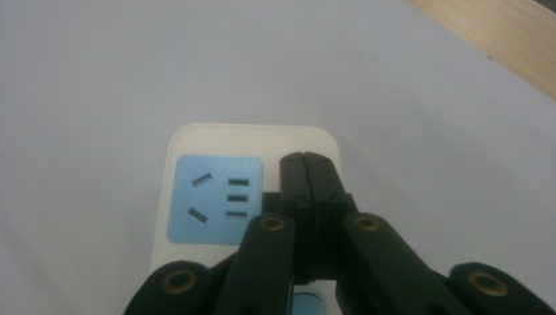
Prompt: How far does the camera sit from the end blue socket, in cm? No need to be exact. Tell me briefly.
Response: Approximately 12 cm.

